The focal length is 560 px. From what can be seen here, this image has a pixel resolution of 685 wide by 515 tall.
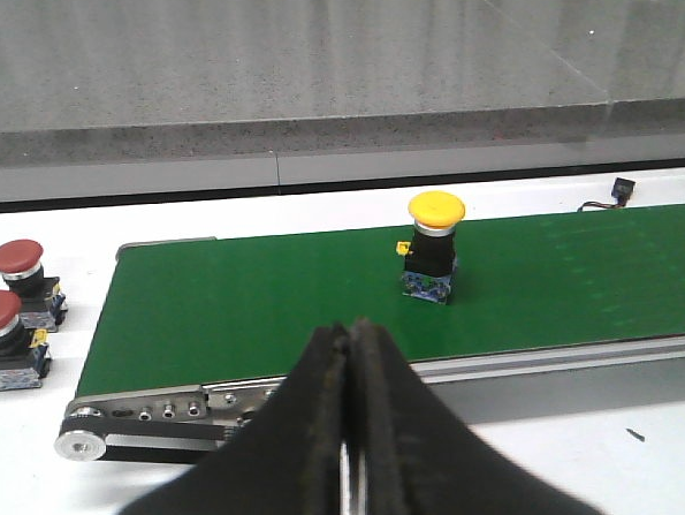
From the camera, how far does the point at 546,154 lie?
66.9 cm

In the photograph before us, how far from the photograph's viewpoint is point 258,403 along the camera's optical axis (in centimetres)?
36.2

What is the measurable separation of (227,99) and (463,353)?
41.1 cm

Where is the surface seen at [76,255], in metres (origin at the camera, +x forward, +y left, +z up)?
(0.563, 0.262, 0.003)

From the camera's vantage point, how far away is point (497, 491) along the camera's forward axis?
6.3cm

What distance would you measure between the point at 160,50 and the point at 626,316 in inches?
26.16

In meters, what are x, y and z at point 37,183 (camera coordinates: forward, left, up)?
(0.614, 0.329, 0.080)

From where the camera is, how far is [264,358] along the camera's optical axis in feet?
1.204

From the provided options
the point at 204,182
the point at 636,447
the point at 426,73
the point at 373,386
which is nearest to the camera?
the point at 373,386

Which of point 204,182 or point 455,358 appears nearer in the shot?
point 455,358

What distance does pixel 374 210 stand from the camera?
62.3cm

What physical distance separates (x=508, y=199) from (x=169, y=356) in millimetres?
425

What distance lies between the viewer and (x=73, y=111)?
1.976 feet

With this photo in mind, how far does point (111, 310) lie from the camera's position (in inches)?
15.88

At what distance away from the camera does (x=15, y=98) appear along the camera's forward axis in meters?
0.630

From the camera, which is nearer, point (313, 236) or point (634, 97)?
point (313, 236)

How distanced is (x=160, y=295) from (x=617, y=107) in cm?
52.4

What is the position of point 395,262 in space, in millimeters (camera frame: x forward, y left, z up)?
(443, -42, -4)

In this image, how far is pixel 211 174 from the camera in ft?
2.071

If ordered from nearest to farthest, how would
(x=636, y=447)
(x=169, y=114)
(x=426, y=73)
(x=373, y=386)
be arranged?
1. (x=373, y=386)
2. (x=636, y=447)
3. (x=169, y=114)
4. (x=426, y=73)

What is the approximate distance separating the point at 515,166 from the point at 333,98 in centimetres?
23.3

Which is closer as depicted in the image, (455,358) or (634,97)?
(455,358)

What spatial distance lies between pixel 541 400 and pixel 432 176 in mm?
320
